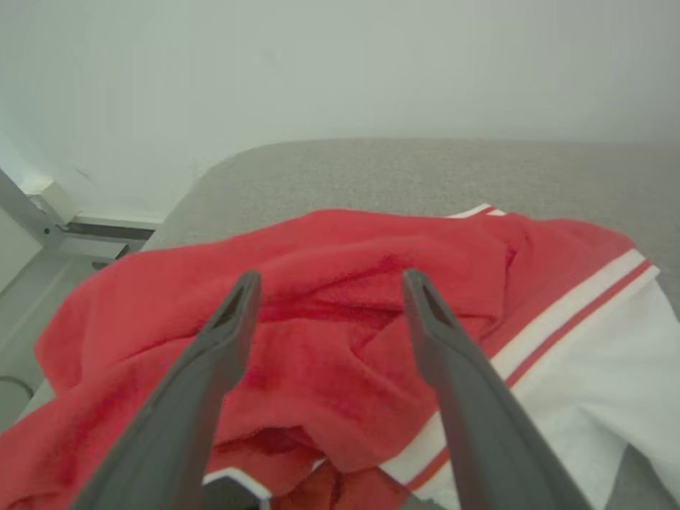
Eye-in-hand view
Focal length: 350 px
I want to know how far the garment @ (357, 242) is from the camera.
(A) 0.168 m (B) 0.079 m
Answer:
(A)
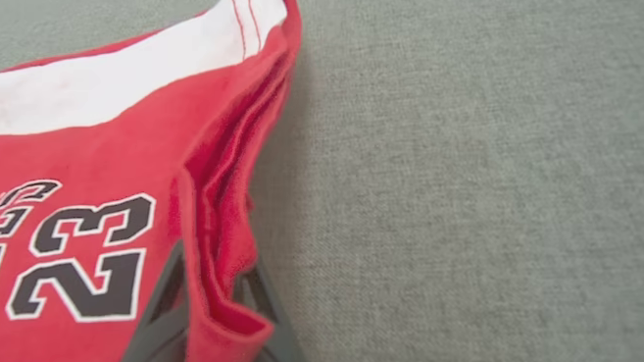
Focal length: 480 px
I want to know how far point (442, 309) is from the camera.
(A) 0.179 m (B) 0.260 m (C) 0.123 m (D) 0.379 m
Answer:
(C)
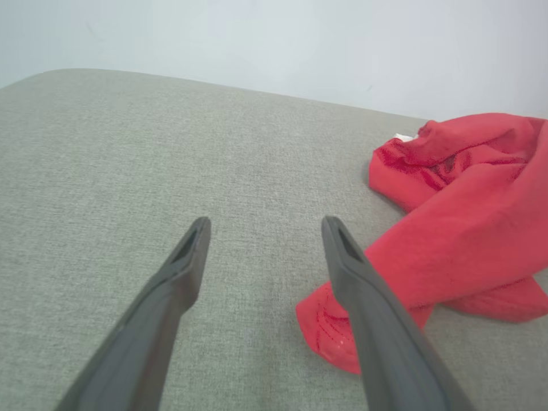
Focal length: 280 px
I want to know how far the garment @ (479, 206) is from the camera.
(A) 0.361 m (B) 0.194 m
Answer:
(B)
